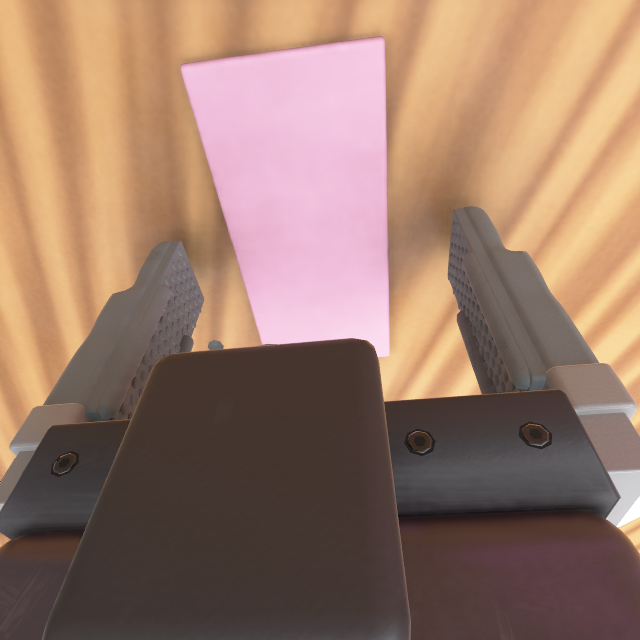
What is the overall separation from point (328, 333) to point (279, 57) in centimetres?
11.0

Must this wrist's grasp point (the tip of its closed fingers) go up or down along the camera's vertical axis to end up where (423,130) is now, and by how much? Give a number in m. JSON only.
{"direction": "up", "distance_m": 0.038}

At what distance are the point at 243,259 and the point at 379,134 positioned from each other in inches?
2.70

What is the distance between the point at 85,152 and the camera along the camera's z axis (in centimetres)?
14.3

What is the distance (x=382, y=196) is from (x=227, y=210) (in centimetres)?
5.6

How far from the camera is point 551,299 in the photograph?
0.336ft

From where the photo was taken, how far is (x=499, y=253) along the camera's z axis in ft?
0.388

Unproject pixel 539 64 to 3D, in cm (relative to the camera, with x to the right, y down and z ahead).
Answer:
(6.4, -7.5, 12.4)

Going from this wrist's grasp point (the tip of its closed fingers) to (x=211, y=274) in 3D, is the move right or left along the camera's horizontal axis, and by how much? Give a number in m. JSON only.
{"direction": "left", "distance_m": 0.044}

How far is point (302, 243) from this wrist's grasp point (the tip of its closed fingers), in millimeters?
10

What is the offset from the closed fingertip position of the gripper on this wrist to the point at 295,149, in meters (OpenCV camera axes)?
(-0.007, -0.033, -0.018)

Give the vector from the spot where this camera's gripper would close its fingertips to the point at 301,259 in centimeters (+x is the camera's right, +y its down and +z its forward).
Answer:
(-0.6, -0.1, 1.0)

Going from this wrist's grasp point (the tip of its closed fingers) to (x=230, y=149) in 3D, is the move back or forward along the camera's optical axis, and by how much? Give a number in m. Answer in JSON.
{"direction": "back", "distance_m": 0.018}

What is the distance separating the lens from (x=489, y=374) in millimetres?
115

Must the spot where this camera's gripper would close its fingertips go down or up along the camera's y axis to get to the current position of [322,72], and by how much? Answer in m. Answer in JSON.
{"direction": "up", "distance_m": 0.049}

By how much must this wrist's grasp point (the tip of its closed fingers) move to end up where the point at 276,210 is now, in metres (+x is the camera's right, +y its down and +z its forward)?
(-0.015, -0.016, -0.004)

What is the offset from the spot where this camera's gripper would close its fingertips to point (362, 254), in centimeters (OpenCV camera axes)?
(1.7, -0.2, 0.8)

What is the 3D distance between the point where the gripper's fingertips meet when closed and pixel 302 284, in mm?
21

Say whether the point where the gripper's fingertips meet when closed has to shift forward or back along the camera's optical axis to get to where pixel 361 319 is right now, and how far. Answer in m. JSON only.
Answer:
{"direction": "forward", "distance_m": 0.031}

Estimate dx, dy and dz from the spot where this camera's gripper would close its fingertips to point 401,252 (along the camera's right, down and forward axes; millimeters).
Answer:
(33, -4, 11)
